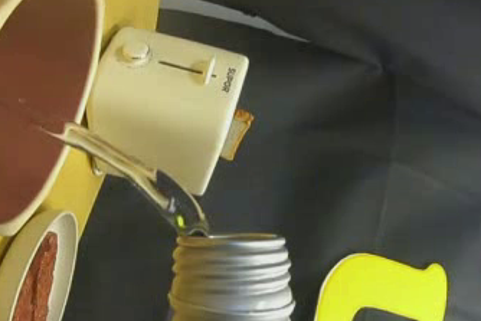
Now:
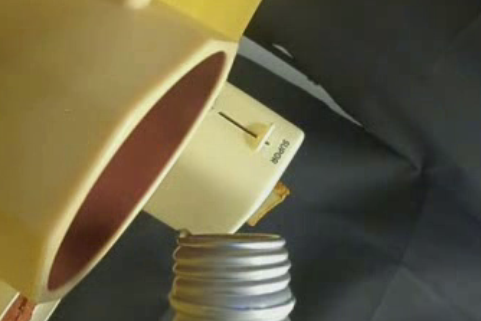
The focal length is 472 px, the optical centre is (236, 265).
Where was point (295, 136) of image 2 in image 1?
[240, 62]
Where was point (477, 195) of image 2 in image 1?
[444, 79]
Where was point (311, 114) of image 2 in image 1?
[257, 43]
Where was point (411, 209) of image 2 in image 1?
[383, 108]
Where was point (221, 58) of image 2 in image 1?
out of view
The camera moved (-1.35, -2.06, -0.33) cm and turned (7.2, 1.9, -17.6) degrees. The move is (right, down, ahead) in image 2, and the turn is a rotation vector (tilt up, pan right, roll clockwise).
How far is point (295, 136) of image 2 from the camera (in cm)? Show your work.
Same point in image 1: (240, 62)
Lens distortion: too large to triangulate
Depth by eye ≈ 48.4 cm
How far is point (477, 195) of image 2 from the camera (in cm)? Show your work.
Same point in image 1: (444, 79)
Lens distortion: too large to triangulate
Depth by eye ≈ 110.6 cm
